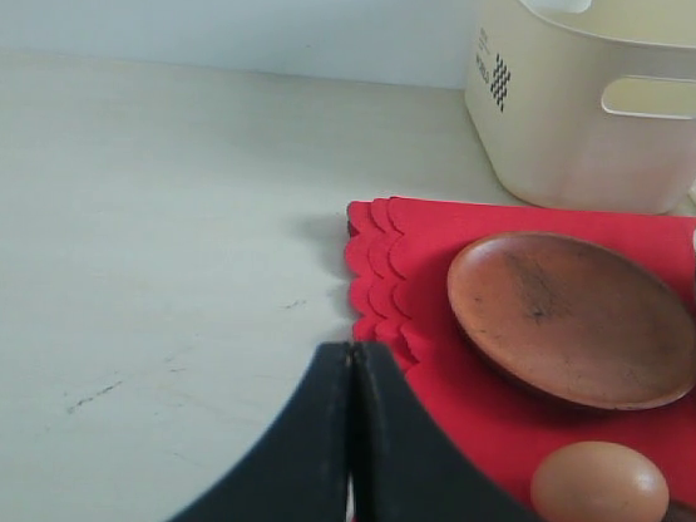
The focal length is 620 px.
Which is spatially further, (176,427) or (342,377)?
(176,427)

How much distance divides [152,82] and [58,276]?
28.9cm

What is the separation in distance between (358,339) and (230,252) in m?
0.115

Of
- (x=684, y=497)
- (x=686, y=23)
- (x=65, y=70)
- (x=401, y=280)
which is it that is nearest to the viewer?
(x=684, y=497)

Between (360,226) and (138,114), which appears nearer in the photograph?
(360,226)

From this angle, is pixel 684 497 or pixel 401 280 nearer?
pixel 684 497

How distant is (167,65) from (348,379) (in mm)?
608

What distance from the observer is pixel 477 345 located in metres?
0.337

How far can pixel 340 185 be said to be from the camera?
1.601ft

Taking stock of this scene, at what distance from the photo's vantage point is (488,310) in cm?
37.0

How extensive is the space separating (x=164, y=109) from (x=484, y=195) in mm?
298

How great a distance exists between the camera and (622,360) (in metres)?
0.353

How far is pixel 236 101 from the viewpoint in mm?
587

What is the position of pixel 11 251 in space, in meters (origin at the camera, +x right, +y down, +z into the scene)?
(-0.213, -0.006, 0.397)

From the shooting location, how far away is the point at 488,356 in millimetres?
332

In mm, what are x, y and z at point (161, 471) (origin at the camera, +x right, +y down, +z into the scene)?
(-85, 95, 291)

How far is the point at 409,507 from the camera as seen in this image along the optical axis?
0.068 metres

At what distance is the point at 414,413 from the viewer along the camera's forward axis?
0.090 metres

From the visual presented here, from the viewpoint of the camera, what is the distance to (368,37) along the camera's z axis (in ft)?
2.024

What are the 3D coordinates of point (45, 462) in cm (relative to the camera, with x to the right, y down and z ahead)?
(-13.7, 9.1, 29.0)

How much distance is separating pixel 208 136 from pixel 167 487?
324 mm

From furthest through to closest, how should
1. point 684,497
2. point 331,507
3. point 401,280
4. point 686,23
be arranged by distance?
point 686,23, point 401,280, point 684,497, point 331,507

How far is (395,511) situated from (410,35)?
607 mm
